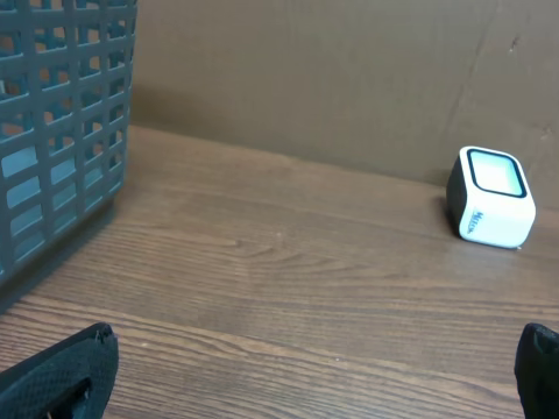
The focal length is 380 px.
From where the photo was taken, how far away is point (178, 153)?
566mm

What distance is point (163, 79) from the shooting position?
622 millimetres

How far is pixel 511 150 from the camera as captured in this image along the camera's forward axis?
0.562 meters

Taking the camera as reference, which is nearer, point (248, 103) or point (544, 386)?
point (544, 386)

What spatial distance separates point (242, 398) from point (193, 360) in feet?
0.150

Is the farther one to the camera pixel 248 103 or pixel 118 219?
pixel 248 103

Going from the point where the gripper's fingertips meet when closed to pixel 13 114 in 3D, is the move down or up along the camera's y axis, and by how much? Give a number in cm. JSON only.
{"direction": "up", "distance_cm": 8.9}

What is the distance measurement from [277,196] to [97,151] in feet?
0.735

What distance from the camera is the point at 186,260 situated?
1.206 ft

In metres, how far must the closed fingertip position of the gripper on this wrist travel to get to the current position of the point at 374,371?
0.220

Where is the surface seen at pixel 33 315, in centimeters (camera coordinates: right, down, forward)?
(-18.1, 7.9, 29.2)

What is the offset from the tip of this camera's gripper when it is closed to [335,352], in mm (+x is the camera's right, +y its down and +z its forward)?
(38, 79, 202)

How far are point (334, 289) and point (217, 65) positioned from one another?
16.08 inches

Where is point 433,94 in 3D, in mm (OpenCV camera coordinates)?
(230, -171, 546)

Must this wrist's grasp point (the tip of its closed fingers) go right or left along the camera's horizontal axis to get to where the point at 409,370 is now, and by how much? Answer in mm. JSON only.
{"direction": "right", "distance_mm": 95}

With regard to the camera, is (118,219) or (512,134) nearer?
(118,219)

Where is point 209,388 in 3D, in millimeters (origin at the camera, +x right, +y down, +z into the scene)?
(-47, 121, 258)

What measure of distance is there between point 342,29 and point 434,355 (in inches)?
17.42

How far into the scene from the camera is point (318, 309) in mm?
334

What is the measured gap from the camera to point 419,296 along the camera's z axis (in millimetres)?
365

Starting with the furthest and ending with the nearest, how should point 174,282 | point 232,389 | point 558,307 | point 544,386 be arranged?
point 558,307 > point 174,282 > point 232,389 > point 544,386

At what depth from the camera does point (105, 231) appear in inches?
15.28

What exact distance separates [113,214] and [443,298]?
1.156 ft

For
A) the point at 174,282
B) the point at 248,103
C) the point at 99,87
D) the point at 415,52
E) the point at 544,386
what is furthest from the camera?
the point at 248,103

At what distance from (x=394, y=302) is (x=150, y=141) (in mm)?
428

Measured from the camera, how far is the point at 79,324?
0.291 m

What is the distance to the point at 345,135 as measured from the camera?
605 mm
